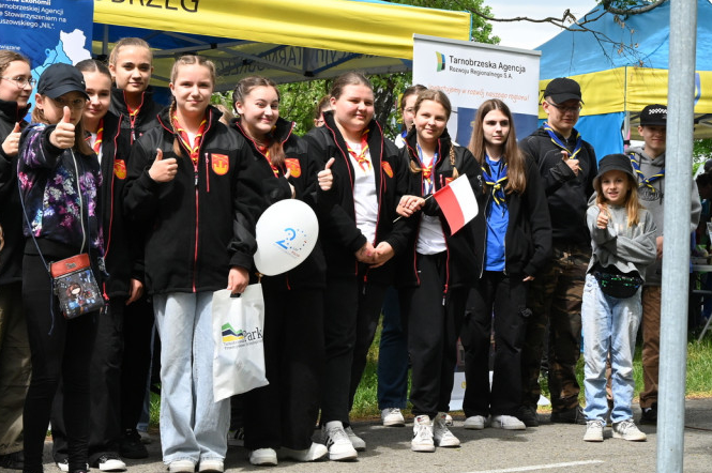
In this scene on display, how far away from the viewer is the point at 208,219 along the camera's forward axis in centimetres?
595

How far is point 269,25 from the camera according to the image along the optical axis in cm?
796

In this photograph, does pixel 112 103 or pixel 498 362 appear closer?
pixel 112 103

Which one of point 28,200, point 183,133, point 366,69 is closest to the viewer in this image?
point 28,200

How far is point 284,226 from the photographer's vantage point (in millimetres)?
6018

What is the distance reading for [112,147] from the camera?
5.68 metres

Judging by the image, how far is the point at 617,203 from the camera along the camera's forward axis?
7599 mm

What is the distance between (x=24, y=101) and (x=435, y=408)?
293 cm

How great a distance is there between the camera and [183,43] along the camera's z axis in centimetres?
1131

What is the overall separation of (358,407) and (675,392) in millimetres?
5082

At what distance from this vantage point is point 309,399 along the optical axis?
21.1 ft

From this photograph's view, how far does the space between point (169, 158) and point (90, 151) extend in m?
0.64

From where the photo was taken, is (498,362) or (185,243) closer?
(185,243)

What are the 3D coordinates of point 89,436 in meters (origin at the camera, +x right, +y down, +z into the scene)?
(-1.30, 0.97, 5.69)

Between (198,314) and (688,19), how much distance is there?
136 inches

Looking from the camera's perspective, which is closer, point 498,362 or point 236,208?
point 236,208

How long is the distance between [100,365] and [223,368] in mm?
615

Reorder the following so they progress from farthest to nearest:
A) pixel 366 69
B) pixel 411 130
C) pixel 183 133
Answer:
pixel 366 69, pixel 411 130, pixel 183 133

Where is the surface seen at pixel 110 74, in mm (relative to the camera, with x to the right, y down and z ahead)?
(-1331, -880, 6303)

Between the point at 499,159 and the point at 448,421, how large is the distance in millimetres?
1695

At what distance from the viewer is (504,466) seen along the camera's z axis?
6.48 meters

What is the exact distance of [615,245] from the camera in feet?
24.2

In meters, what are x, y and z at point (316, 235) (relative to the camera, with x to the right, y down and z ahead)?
(-0.21, 0.00, 6.19)
